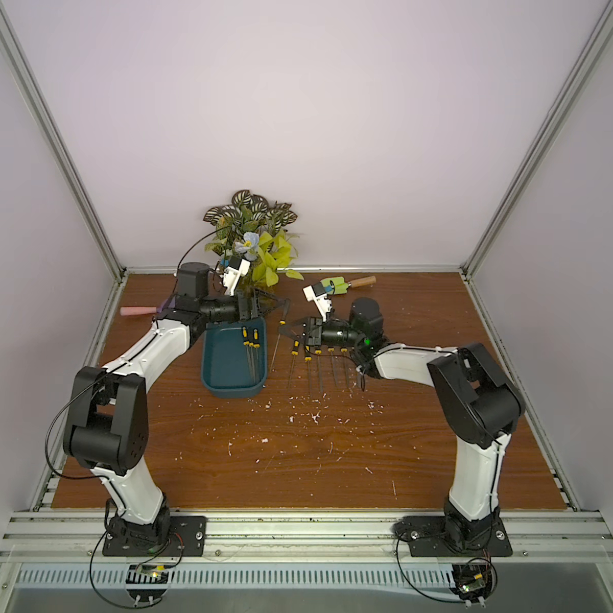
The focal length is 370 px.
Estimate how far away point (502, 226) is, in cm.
109.9
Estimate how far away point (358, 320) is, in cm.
75.9
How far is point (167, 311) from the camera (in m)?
0.710
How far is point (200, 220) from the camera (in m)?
1.060
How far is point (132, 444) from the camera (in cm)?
49.0
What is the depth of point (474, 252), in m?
1.203
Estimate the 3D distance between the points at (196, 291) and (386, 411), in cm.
56.0
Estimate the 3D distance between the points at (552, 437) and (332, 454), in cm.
56.9
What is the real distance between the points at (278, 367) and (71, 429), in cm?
59.3
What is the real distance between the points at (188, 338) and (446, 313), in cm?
82.6
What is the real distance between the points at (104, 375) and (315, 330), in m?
0.437
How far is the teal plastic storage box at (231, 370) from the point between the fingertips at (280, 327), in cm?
22.9
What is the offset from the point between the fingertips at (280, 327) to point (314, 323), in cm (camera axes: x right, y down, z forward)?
7.7, -1.0, -3.0
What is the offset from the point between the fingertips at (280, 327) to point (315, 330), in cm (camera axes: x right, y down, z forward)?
7.6, 0.3, -5.8
